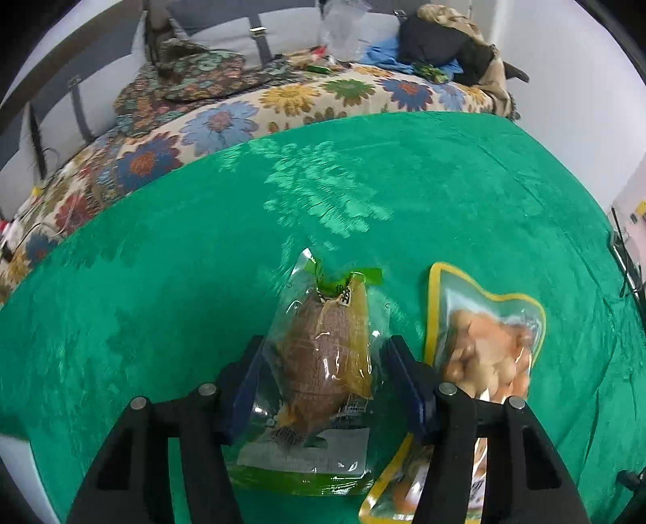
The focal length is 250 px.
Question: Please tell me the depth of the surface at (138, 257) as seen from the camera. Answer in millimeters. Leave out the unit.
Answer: 148

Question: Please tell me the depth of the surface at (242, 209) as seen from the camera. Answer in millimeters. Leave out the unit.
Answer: 168

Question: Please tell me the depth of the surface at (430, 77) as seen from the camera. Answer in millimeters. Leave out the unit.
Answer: 567

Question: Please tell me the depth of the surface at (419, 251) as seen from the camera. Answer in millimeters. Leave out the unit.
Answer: 151

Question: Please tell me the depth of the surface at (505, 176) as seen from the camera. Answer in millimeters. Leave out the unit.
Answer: 203

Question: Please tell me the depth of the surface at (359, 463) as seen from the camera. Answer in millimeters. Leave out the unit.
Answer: 89

